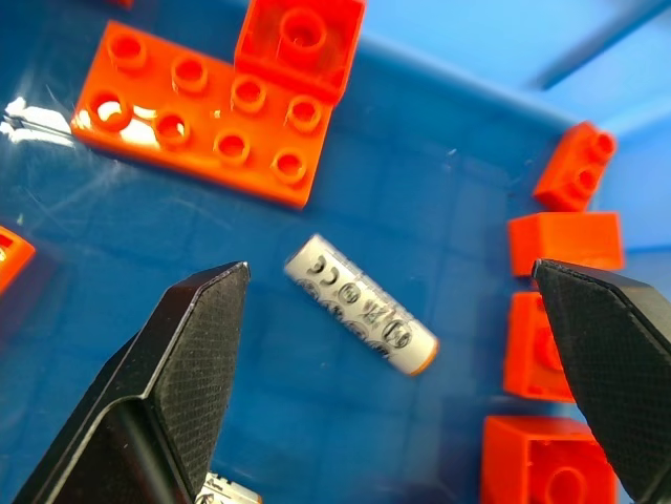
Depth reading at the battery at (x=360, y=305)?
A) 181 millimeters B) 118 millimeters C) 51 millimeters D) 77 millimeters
B
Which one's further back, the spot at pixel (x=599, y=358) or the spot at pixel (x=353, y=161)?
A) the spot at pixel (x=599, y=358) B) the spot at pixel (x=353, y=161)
B
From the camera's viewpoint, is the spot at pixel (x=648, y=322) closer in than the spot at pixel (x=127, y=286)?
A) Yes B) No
A
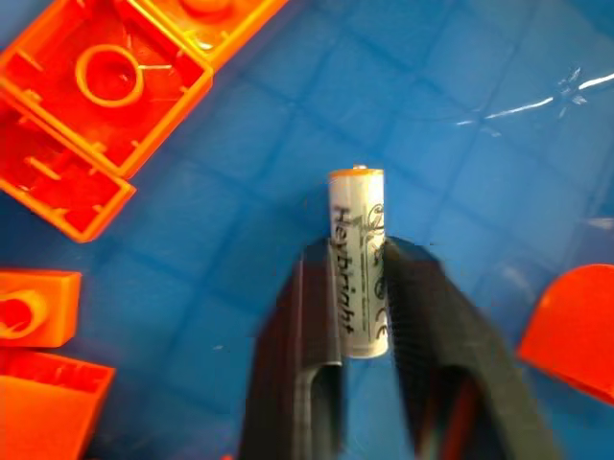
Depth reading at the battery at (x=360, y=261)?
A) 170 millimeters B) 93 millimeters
B
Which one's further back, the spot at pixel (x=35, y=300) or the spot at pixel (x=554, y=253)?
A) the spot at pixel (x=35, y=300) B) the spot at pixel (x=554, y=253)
B
